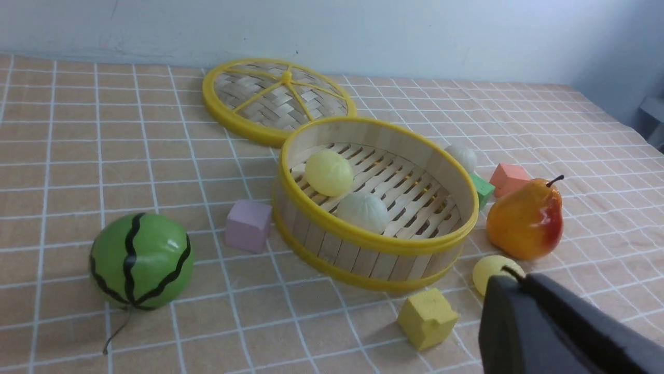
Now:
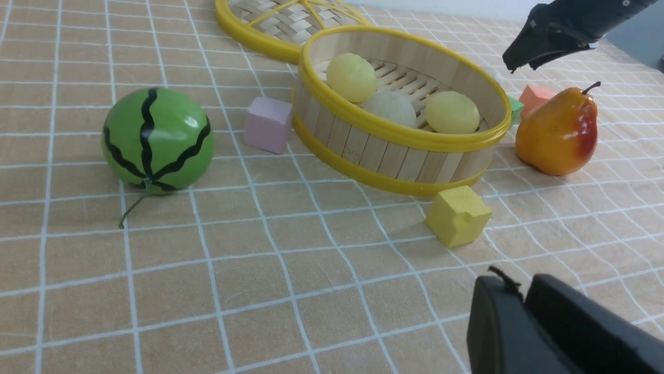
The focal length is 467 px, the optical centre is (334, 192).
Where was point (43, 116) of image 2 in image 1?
[34, 226]
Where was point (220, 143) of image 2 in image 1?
[201, 245]
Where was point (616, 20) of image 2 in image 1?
moved
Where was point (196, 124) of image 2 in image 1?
[176, 248]
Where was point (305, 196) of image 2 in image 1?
[282, 300]
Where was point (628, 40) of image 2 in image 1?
[605, 93]
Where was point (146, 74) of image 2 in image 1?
[133, 172]
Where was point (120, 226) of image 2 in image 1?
[105, 351]
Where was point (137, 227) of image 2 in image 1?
[120, 348]
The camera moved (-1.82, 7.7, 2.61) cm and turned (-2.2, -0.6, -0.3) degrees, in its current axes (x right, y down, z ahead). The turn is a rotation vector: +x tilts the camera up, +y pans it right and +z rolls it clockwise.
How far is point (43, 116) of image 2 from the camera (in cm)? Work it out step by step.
Same point in image 1: (34, 226)
Lens distortion: small
Corrected for the turn = (34, 226) rotated by (2.2, 0.6, 0.3) degrees = (41, 206)
Shift in y = 206 − 116 = 90 px
Pixels from centre = 206 − 192 = 14 px
Depth = (focal length × move down − pixels from centre × move ahead) ÷ shift = (467 × 7.7 − 14 × 2.61) ÷ 90 = (3595.9 − 36.54) ÷ 90 = 3559.36 ÷ 90 = 39.5 cm
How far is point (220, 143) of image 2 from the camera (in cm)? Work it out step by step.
Same point in image 1: (201, 245)
Lens distortion: small
Corrected for the turn = (201, 245) rotated by (2.2, 0.6, 0.3) degrees = (207, 226)
Shift in y = 226 − 143 = 83 px
Pixels from centre = 226 − 192 = 34 px
Depth = (focal length × move down − pixels from centre × move ahead) ÷ shift = (467 × 7.7 − 34 × 2.61) ÷ 83 = (3595.9 − 88.74) ÷ 83 = 3507.16 ÷ 83 = 42.3 cm
